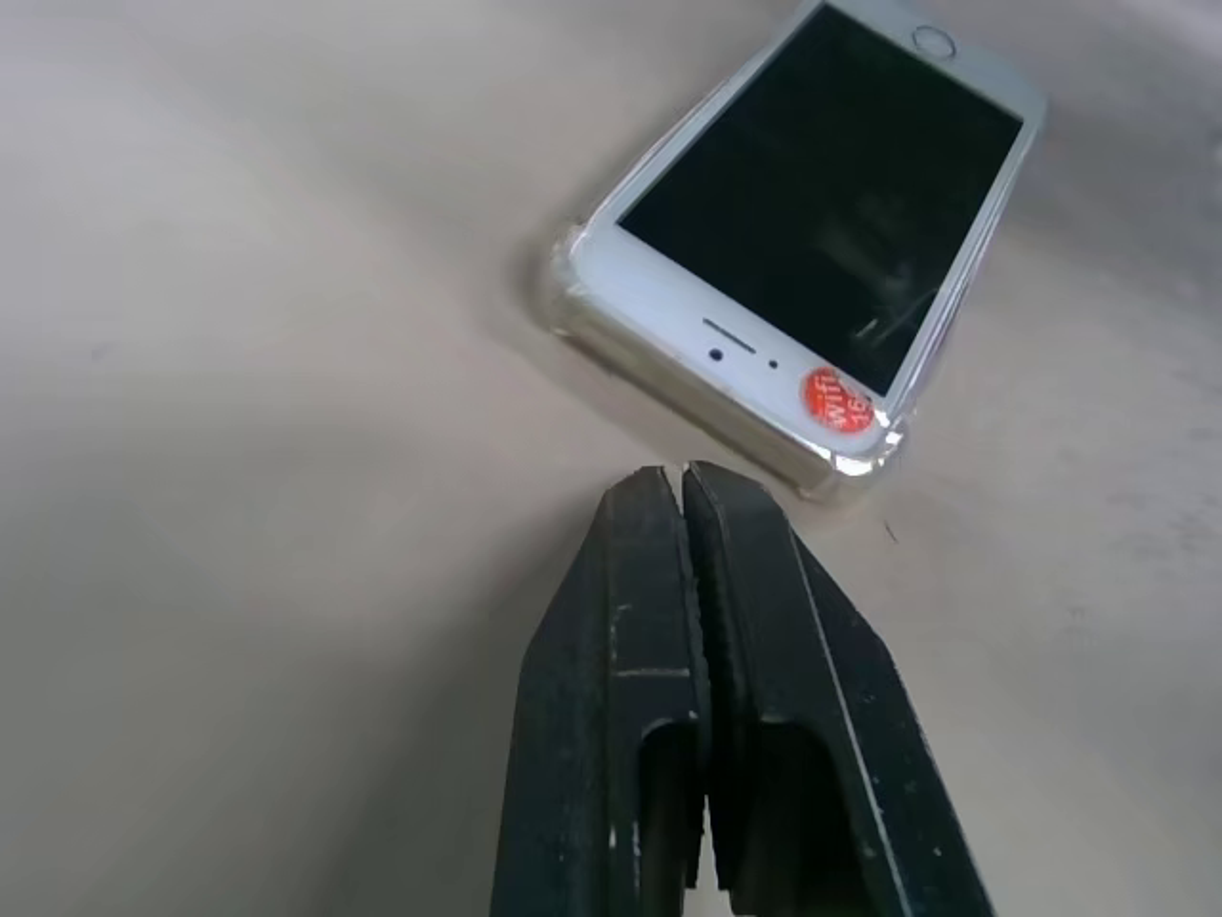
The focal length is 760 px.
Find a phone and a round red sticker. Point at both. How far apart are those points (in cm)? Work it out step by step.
Phone: at (774, 268), depth ≈ 12.5 cm
Round red sticker: at (837, 409), depth ≈ 11.4 cm
Offset across the image ≈ 2.5 cm
Depth offset = 12.5 - 11.4 = 1.1 cm
Total distance = √(offset across the image² + depth offset²) = √(2.5² + 1.1²) = 2.7 cm
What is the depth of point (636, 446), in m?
0.11
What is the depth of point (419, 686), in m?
0.08
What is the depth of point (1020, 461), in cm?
12.9
